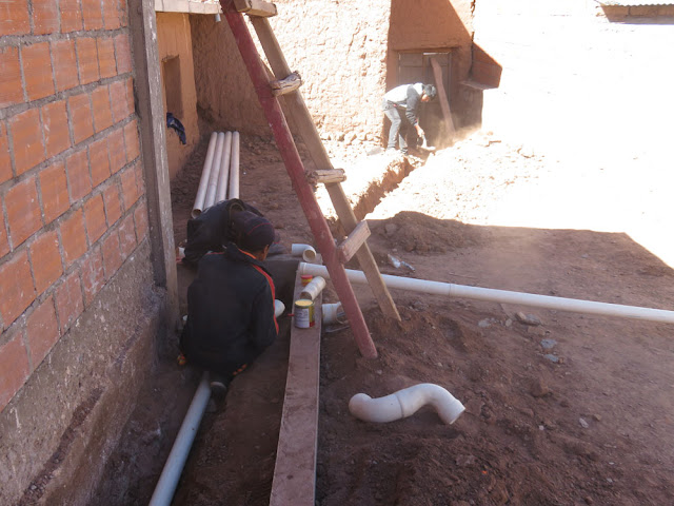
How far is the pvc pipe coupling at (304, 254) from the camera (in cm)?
451.2
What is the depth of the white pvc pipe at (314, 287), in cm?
391.8
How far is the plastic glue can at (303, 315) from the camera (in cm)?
357.4
